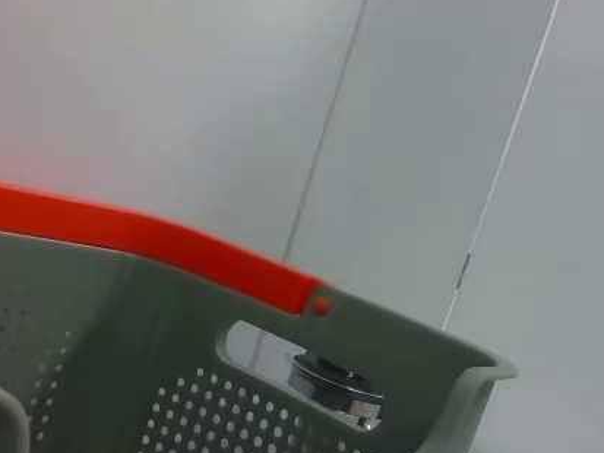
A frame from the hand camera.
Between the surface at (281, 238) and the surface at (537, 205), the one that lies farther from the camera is the surface at (537, 205).
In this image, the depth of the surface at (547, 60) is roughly ninety-nine centimetres.
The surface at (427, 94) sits eighty-one centimetres from the camera.
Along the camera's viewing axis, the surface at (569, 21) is ninety-nine centimetres out.
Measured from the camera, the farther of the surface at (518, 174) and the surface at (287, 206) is the surface at (518, 174).
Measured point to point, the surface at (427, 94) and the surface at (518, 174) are twenty-three centimetres apart.
